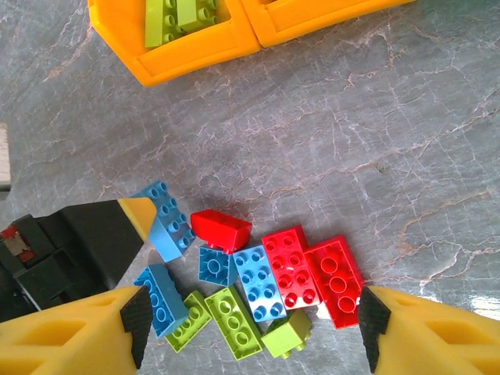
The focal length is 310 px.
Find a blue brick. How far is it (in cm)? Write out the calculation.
Pixel: (252, 262)
Edge pixels: (247, 248), (271, 319)
Size in pixels = √((271 - 247)² + (319 - 248)²) = 75 px
True size ≈ 6.4 cm
Depth = focal length · true size / size in pixels = 310 · 6.4 / 75 = 26.5 cm
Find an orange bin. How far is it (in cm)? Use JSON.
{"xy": [278, 21], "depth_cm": 21.8}
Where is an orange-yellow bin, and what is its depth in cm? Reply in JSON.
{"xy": [117, 19], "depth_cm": 25.2}
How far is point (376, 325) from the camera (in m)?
0.08
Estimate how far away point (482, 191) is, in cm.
21.0
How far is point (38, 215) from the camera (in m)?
0.41
